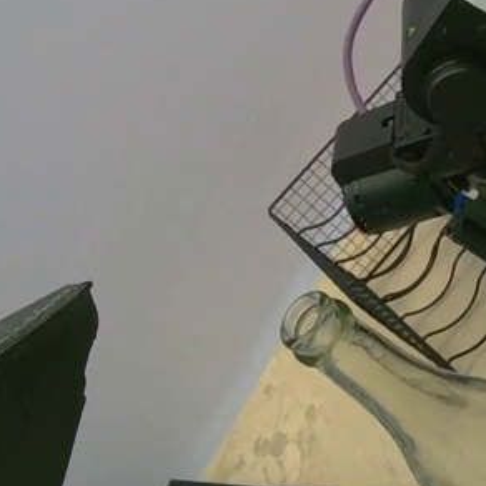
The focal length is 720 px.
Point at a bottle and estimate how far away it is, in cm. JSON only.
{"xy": [446, 411], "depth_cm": 34.9}
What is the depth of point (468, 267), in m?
0.691
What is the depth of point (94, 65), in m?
0.711
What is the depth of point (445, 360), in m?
0.636
